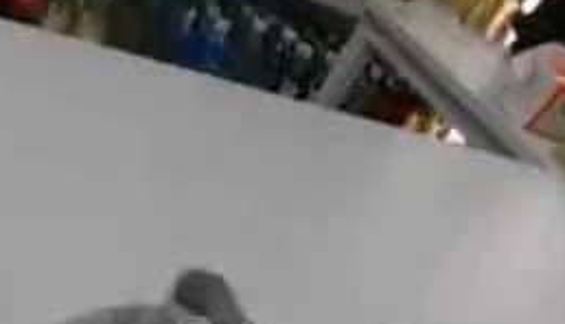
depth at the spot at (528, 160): 106.9 cm
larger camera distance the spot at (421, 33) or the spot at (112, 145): the spot at (421, 33)
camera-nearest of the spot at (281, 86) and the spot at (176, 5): the spot at (176, 5)
